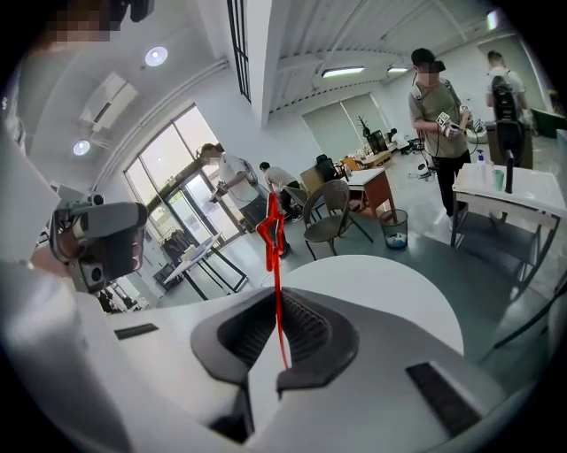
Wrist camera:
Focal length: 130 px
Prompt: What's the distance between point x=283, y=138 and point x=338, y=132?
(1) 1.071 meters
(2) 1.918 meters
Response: (2)

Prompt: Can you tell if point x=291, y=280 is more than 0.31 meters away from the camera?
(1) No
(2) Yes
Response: (2)

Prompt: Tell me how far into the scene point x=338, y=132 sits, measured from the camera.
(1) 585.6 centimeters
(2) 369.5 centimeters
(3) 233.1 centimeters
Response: (2)

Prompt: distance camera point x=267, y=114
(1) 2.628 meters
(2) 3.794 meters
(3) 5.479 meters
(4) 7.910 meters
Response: (1)

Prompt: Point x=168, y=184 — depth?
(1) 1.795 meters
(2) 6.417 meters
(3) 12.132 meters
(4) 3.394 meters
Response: (4)

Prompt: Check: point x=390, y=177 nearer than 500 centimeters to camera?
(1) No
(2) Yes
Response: (2)

